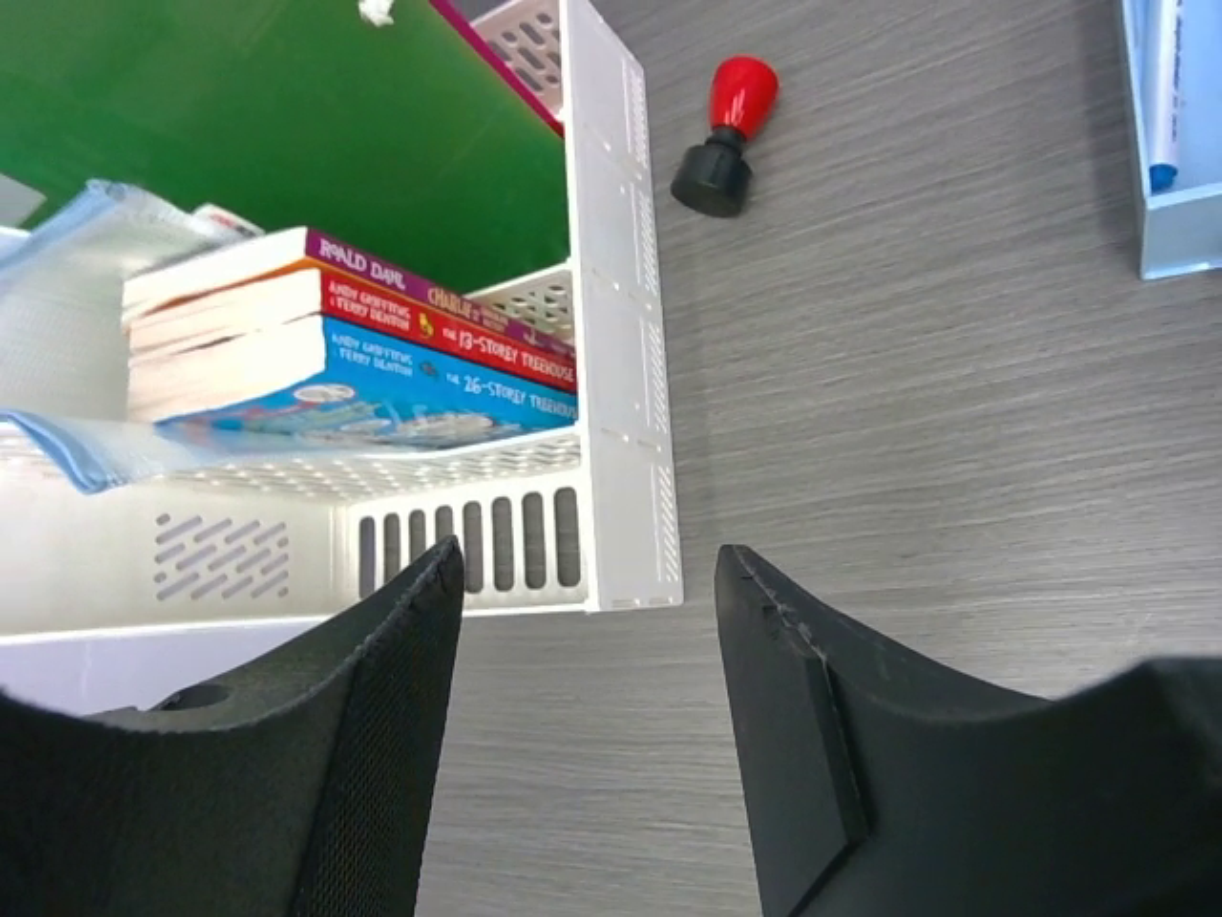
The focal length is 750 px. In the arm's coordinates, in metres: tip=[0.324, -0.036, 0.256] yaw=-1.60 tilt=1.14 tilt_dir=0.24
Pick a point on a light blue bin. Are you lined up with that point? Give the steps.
Light blue bin: pixel (1180, 218)
Where the gripper would land if lowered vertically: (857, 584)
Error right in the picture ≈ 0.132 m
Error up in the picture ≈ 0.124 m
Picture right, in the arm's axes = (cos(yaw), sin(yaw)) = (cos(-1.60), sin(-1.60)) = (-0.029, -1.000)
Picture up, in the arm's axes = (-sin(yaw), cos(yaw)) = (1.000, -0.029)
Move = error right × picture right + error up × picture up = 0.132 × (-0.029, -1.000) + 0.124 × (1.000, -0.029) = (0.120, -0.136) m
New position = tip + move = (0.324, -0.036) + (0.120, -0.136) = (0.444, -0.172) m
Distance to move = √(0.120² + (-0.136)²) = 0.181 m
Lined up (within 0.02 m)? 0.181 ≥ 0.02, so no
